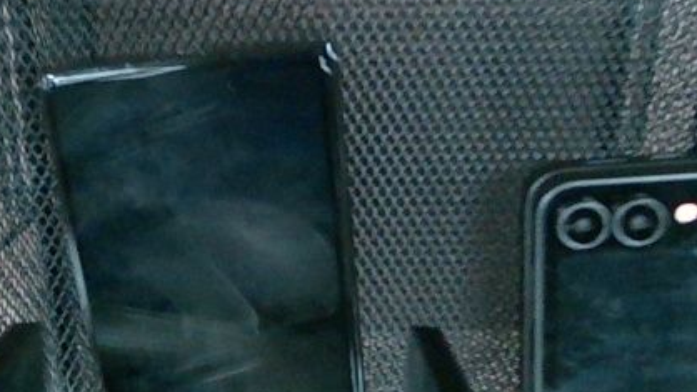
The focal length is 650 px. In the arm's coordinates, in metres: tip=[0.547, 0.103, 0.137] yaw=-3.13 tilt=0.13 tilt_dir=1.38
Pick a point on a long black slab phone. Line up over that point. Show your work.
Long black slab phone: at (202, 257)
Spot straight below the gripper: (233, 330)
Gap right in the picture ≈ -0.007 m
Gap up in the picture ≈ 0.022 m
Picture right, in the arm's axes = (cos(yaw), sin(yaw)) = (cos(-3.13), sin(-3.13)) = (-1.000, -0.012)
Picture up, in the arm's axes = (-sin(yaw), cos(yaw)) = (0.012, -1.000)
Move = gap right * picture right + gap up * picture up = -0.007 * (-1.000, -0.012) + 0.022 * (0.012, -1.000) = (0.007, -0.022) m
Goal = tip + move = (0.547, 0.103) + (0.007, -0.022) = (0.554, 0.081) m
Length of the move = sqrt(0.007^2 + (-0.022)^2) = 0.023 m
Already lined up (within 0.02 m)? 0.023 >= 0.02, so no
